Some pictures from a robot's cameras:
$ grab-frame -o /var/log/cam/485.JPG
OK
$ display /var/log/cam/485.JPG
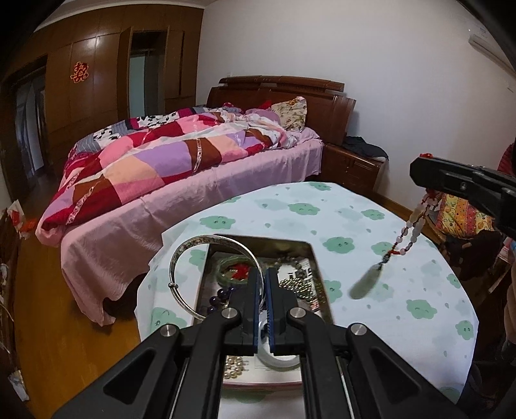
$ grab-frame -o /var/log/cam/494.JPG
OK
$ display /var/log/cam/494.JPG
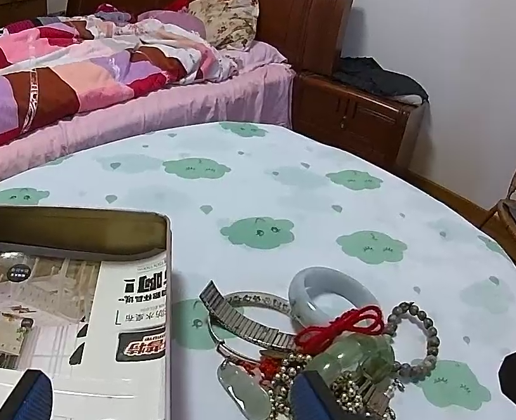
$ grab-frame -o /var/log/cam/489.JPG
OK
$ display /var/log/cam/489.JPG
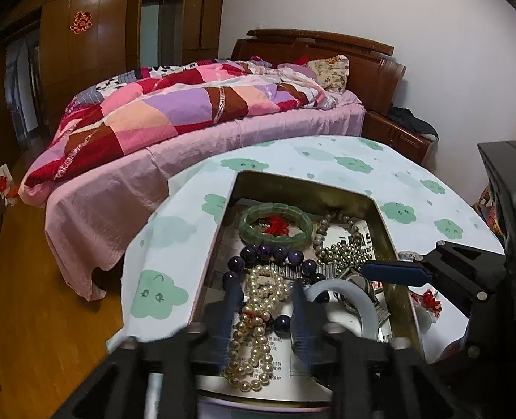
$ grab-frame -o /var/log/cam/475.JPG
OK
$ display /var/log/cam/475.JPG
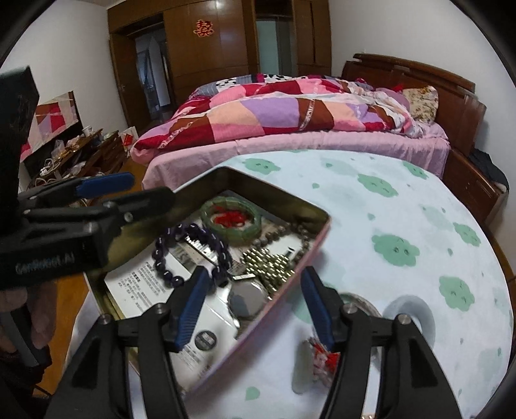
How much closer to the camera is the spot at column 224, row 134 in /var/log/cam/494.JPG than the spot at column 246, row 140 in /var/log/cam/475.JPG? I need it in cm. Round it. 26
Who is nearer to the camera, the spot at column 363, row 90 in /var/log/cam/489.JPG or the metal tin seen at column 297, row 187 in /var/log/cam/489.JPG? metal tin seen at column 297, row 187 in /var/log/cam/489.JPG
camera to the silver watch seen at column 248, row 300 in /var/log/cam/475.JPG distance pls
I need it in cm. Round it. 15
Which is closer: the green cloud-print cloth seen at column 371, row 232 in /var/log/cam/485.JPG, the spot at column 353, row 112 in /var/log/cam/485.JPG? green cloud-print cloth seen at column 371, row 232 in /var/log/cam/485.JPG
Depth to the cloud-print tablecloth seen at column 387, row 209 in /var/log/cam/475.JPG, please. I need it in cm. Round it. 22
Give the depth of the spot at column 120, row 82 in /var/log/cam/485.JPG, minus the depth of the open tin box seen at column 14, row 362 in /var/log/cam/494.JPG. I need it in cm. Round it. 153
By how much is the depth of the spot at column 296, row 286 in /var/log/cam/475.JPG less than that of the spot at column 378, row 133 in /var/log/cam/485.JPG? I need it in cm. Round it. 131
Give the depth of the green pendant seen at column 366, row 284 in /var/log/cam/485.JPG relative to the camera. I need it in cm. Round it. 28
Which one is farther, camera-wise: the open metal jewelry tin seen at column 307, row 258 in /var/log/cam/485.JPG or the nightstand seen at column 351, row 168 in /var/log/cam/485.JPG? nightstand
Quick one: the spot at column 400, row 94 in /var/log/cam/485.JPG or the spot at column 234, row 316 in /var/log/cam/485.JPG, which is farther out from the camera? spot at column 400, row 94 in /var/log/cam/485.JPG
